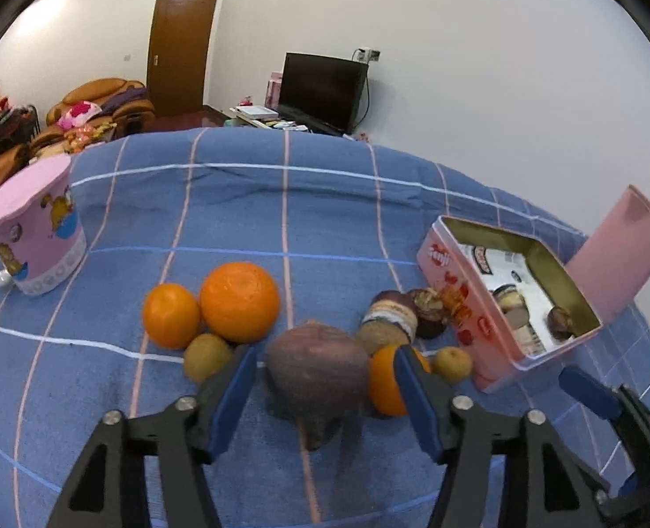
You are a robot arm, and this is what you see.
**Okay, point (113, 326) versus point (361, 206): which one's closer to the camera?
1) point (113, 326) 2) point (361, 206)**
1)

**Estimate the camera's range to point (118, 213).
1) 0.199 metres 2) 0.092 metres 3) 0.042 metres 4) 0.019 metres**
1)

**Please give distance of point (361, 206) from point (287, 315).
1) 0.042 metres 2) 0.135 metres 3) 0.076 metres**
2)

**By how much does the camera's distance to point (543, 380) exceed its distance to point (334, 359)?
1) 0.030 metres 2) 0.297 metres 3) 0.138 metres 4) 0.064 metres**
4)

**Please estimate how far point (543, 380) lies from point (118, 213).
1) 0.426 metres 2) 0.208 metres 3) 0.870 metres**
1)

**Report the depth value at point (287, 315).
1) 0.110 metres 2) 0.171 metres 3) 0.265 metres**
2)

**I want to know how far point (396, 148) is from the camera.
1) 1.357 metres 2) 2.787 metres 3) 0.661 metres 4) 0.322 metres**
1)

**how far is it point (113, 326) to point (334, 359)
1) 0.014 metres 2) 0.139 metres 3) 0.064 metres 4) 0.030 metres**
2)

